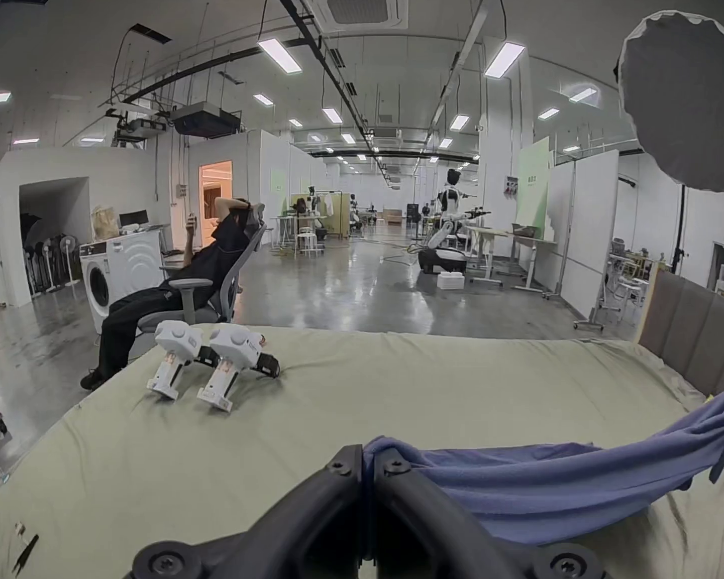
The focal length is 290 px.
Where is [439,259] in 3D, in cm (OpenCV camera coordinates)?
(106.3, -42.1, 381.7)

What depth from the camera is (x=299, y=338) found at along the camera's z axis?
36.48 inches

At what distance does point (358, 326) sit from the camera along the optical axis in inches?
89.16

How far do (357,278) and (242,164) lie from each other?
4555 millimetres

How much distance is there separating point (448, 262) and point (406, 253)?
1.728m

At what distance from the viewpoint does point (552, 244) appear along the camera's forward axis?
3187 mm

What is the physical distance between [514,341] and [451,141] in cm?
714.6

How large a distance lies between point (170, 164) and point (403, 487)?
7.891 m

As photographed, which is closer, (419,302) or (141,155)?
(419,302)

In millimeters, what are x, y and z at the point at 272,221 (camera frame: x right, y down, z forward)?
(-2101, -1626, 6421)

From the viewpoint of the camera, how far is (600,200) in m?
2.098

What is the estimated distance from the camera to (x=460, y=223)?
158.80 inches

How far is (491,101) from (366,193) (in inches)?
151.48

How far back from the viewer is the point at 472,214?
3.710 m

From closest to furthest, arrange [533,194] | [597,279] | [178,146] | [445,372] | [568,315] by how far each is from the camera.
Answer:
[445,372] → [597,279] → [568,315] → [533,194] → [178,146]

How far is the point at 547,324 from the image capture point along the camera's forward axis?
7.646 ft

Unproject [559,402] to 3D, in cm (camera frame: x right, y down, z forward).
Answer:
(50.7, 27.5, 57.3)

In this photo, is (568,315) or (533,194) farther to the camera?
(533,194)

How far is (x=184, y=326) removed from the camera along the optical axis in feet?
2.121

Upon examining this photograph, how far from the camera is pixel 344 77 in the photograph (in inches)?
229.19

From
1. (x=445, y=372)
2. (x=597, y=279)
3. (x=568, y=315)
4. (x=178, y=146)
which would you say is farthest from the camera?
(x=178, y=146)

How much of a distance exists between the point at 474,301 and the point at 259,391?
108.14 inches
